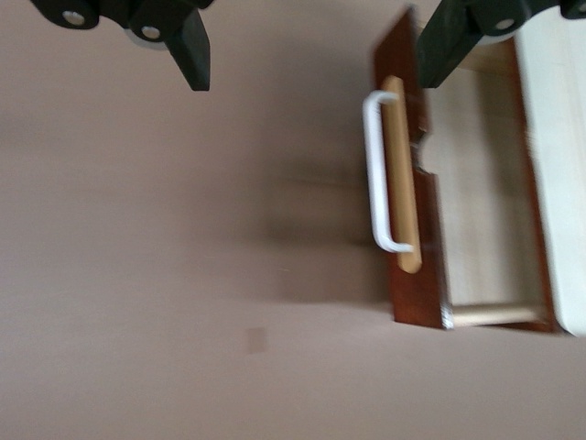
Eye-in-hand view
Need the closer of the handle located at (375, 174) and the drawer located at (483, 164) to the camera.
the handle
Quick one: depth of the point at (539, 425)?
21.0 inches
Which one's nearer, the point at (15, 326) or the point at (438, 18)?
the point at (438, 18)
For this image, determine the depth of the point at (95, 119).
16.1 inches
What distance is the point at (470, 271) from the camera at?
15.6 inches
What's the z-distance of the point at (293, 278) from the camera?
17.7 inches
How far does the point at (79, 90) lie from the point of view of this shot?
16.1 inches
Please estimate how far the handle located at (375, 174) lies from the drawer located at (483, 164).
6.0 inches
